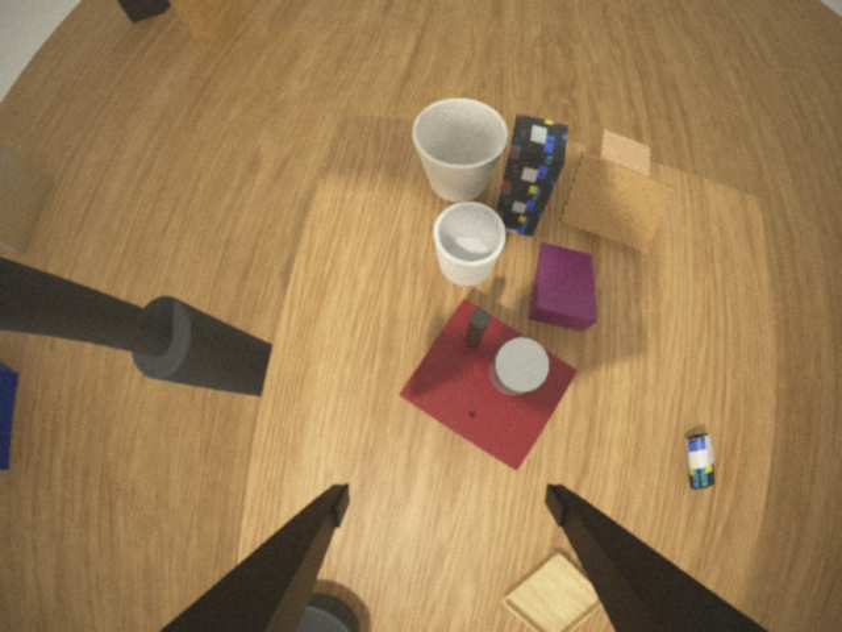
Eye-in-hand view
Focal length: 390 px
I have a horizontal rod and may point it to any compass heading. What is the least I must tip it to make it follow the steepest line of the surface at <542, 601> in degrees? 0
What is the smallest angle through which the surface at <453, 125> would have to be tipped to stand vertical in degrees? 10
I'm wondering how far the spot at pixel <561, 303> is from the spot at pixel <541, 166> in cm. 11.6
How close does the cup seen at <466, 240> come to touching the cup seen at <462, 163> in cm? 2.5
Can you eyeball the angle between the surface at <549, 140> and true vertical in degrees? 90
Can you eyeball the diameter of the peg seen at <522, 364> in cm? 3.6
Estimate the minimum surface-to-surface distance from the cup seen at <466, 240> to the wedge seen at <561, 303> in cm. 4.0
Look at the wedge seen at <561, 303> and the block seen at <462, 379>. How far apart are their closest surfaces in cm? 2.9
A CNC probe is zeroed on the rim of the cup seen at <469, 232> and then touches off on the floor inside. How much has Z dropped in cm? 5.7
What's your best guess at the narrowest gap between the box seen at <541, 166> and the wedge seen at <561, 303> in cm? 0.9
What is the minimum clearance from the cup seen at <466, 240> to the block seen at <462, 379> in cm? 2.4
